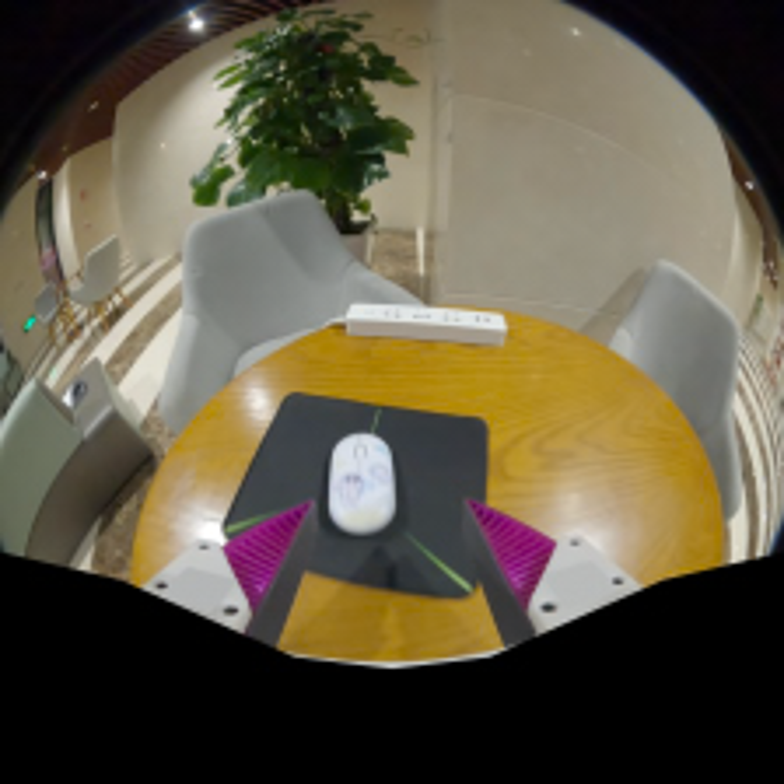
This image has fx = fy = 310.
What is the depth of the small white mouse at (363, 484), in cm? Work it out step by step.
Real span ≈ 5.6 cm
Opposite edges: (330, 484), (393, 484)
Apparent span = 393 - 330 = 63 px
Depth = focal length × real span / apparent span = 310 × 5.6 / 63 = 27.6 cm
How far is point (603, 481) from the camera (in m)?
0.277
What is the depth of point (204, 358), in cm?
70.9
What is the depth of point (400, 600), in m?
0.213
